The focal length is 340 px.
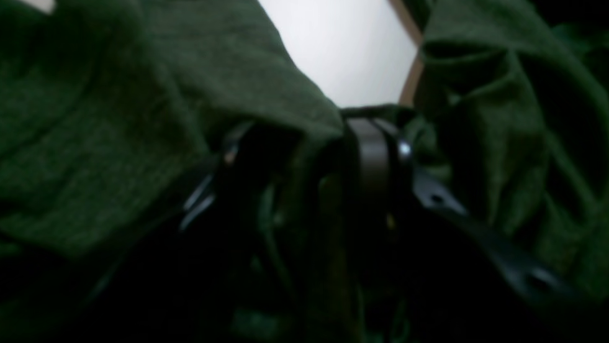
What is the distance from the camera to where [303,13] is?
0.177 m

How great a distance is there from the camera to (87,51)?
0.426 feet

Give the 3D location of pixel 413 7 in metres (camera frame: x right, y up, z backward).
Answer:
(0.063, 0.094, -0.193)

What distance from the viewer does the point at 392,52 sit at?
183mm

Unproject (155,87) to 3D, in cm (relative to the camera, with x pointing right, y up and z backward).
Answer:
(-5.4, 3.1, -12.6)

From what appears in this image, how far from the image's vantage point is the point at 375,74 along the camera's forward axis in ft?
0.574

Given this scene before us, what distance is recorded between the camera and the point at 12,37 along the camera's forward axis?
5.03 inches

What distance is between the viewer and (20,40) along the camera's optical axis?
0.128 metres

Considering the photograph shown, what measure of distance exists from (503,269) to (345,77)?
0.129m

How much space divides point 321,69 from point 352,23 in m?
0.038

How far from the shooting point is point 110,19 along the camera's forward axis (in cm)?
13.0

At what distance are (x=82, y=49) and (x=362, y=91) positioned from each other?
0.392 feet

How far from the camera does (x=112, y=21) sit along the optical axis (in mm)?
130

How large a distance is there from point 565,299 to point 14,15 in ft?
0.614

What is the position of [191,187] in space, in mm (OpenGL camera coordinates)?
(-28, -4, -86)

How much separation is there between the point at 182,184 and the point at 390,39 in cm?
14.7

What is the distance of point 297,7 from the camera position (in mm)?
178
